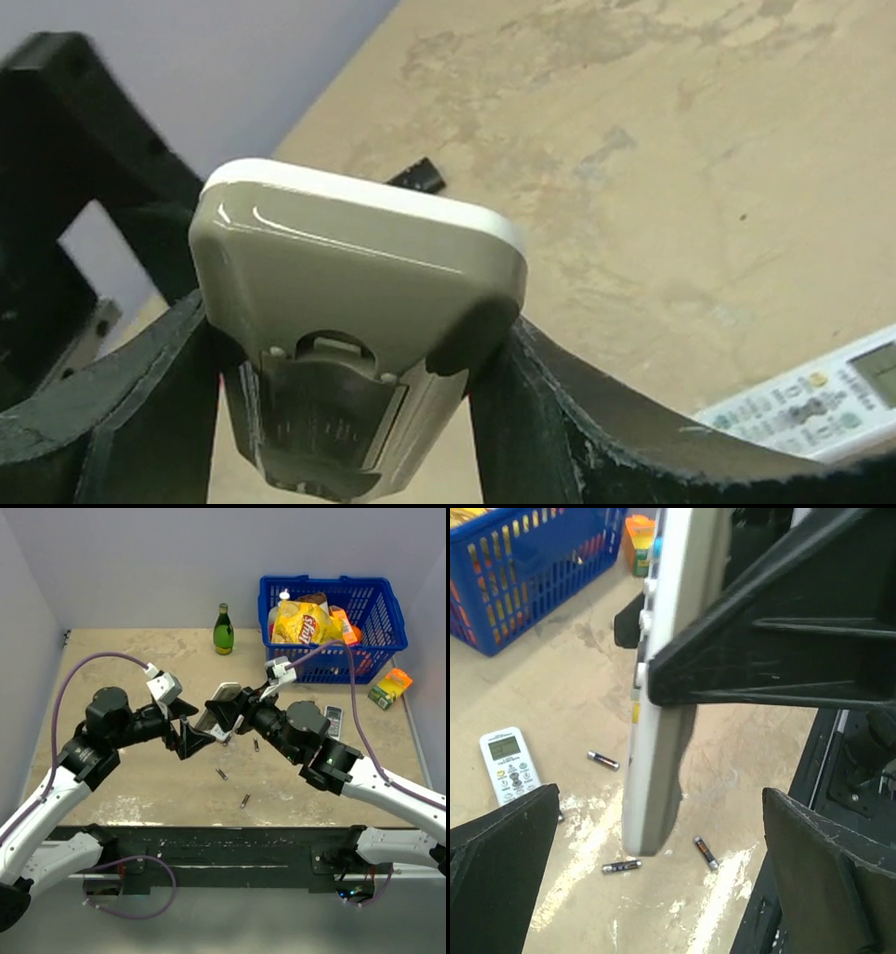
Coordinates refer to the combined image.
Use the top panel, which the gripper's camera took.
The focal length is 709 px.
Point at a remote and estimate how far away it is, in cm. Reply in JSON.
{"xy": [358, 248], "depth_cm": 9.8}
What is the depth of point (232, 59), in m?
0.751
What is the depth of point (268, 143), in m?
0.811
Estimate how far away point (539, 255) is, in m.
0.535
